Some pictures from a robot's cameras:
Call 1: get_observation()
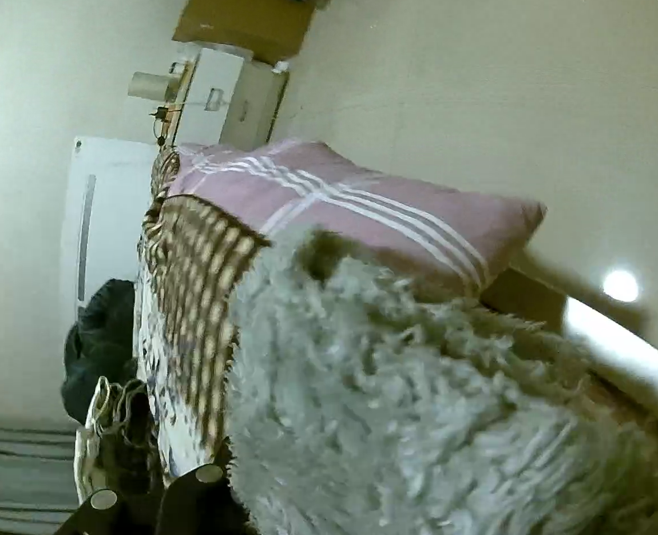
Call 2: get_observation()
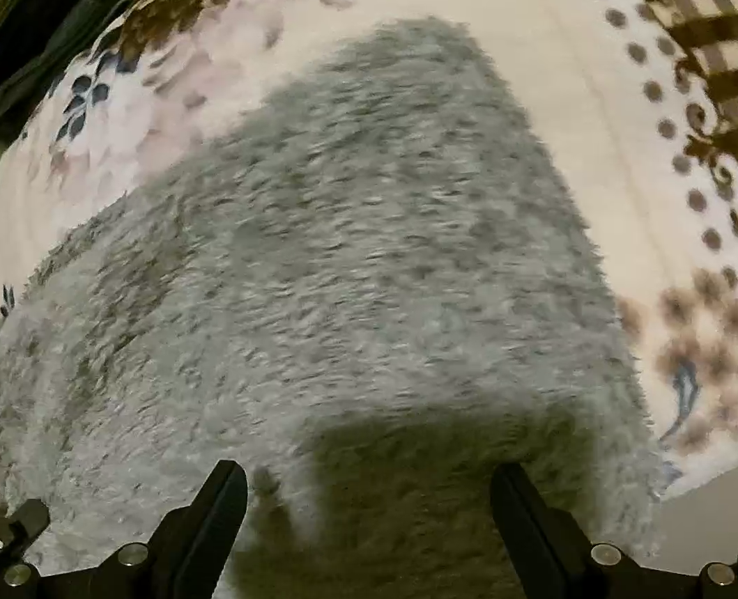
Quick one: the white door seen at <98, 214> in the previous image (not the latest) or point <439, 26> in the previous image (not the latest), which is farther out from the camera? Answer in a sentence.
The white door seen at <98, 214> in the previous image (not the latest) is deeper.
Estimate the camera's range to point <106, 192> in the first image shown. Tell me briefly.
Looks like 149.1 centimetres.
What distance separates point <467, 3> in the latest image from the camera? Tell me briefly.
Depth: 17.3 centimetres.
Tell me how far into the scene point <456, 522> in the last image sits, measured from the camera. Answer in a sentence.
I'd estimate 12.6 centimetres.
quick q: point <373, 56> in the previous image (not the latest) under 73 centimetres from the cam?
no
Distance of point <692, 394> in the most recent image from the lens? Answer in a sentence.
The camera is 15.0 centimetres from point <692, 394> in the most recent image.
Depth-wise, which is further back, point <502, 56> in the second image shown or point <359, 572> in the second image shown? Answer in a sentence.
Point <502, 56> in the second image shown is farther.
